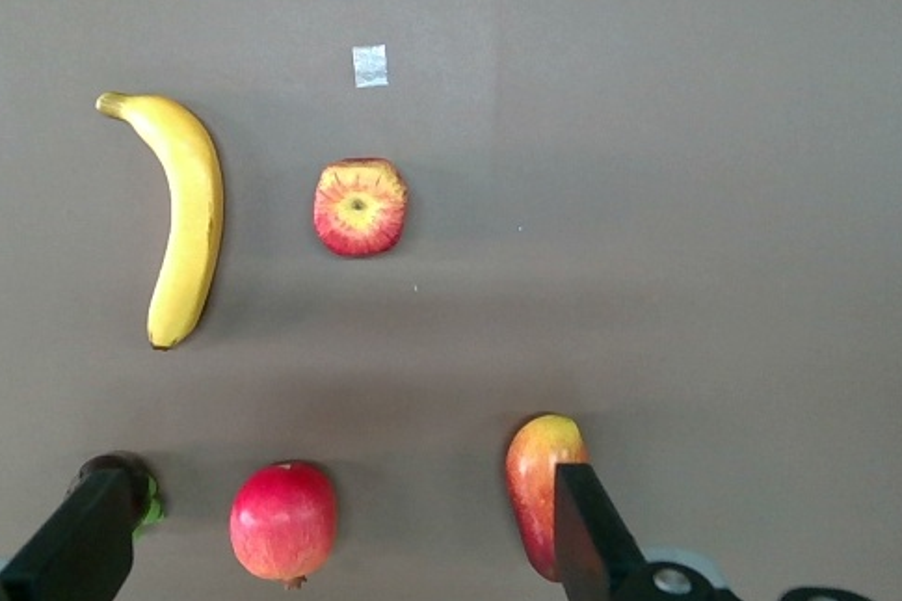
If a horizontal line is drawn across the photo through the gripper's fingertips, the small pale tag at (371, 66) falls above it.
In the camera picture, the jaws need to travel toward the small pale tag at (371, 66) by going up.
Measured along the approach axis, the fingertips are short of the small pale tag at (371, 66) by 380 millimetres.
